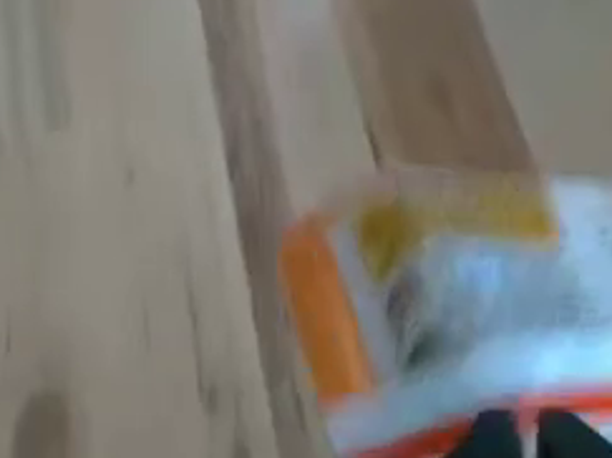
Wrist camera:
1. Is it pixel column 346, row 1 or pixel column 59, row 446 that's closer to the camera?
pixel column 59, row 446
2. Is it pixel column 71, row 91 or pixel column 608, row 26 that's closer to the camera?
pixel column 608, row 26
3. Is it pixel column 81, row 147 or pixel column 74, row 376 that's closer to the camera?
pixel column 74, row 376
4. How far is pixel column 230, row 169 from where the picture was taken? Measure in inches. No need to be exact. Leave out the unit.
10
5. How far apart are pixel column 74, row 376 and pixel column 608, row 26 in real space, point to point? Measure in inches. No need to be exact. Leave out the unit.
7
